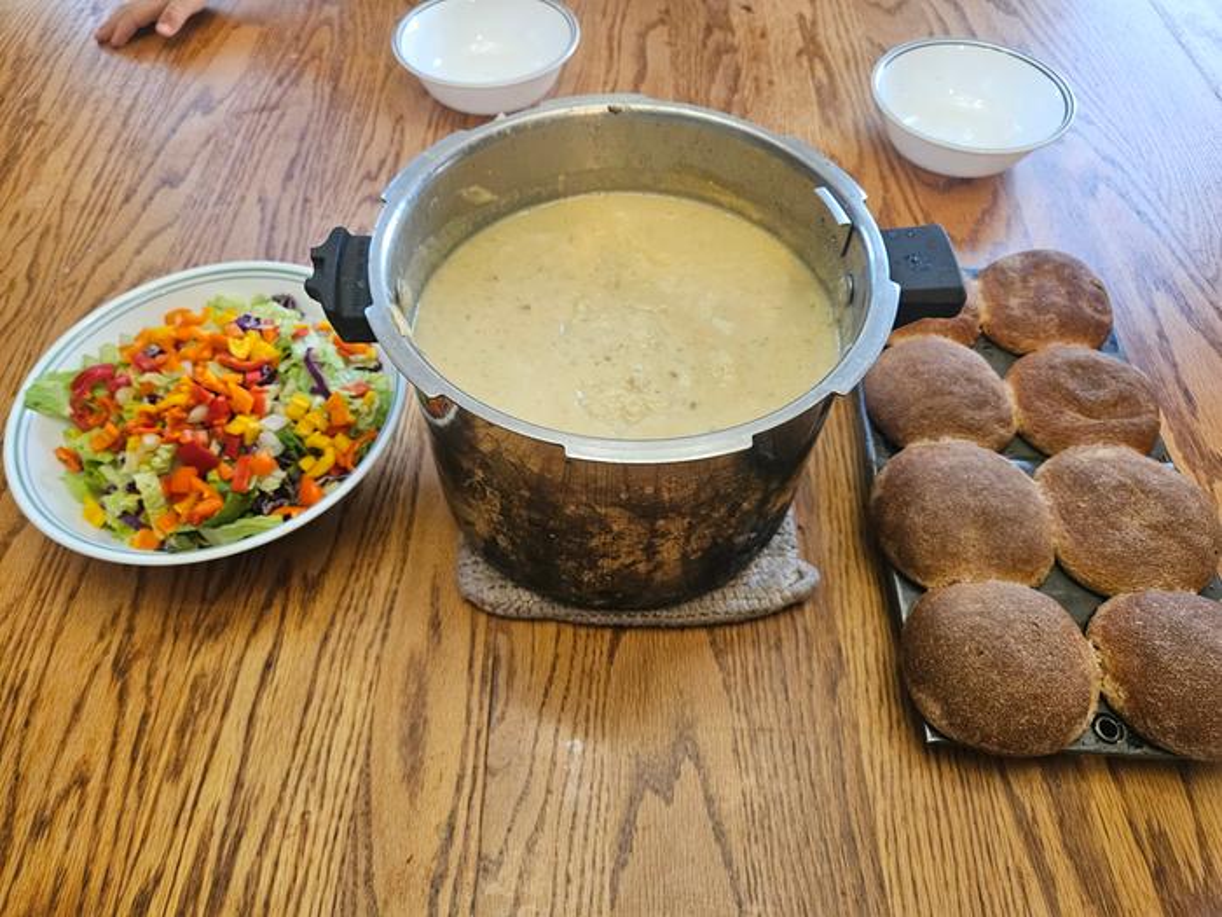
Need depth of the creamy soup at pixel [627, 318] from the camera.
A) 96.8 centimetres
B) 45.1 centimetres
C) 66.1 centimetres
C) 66.1 centimetres
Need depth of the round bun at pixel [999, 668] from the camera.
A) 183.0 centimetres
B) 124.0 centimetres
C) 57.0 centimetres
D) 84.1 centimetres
C) 57.0 centimetres
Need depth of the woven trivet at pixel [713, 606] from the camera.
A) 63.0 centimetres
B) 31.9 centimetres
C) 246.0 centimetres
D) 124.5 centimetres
A) 63.0 centimetres
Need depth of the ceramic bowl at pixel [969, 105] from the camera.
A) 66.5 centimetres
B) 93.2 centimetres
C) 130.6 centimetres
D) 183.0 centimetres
B) 93.2 centimetres
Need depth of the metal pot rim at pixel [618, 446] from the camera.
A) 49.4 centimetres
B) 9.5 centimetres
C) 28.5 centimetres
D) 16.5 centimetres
A) 49.4 centimetres
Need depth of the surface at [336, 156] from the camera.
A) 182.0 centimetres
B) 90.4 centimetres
B) 90.4 centimetres
